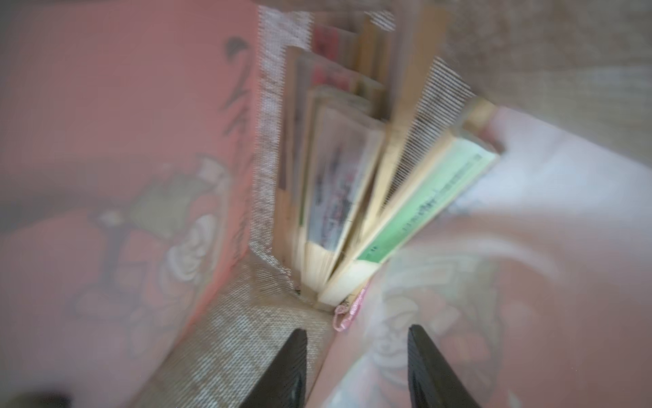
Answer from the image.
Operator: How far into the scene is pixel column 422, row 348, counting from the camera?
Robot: Somewhere near 0.078 meters.
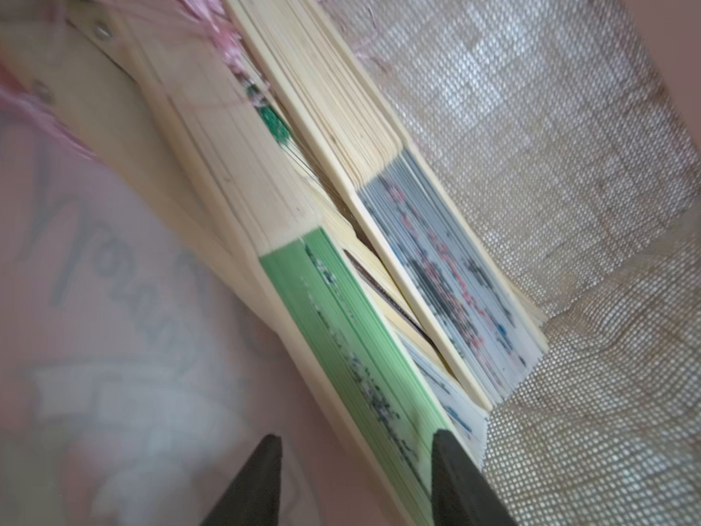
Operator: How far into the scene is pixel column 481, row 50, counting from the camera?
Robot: Somewhere near 0.167 meters.
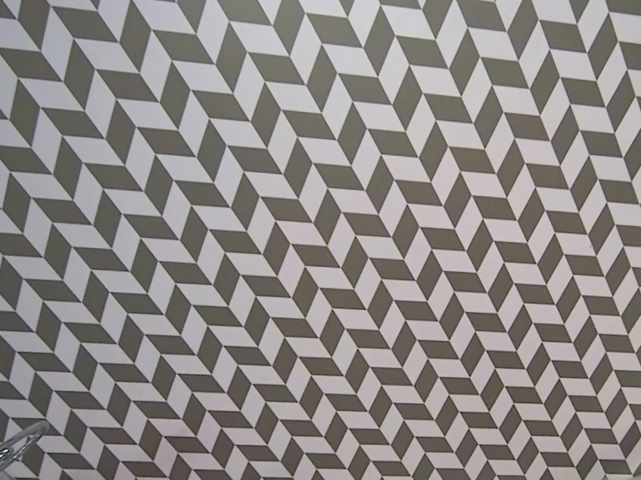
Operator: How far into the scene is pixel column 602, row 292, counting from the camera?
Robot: Somewhere near 0.393 meters.
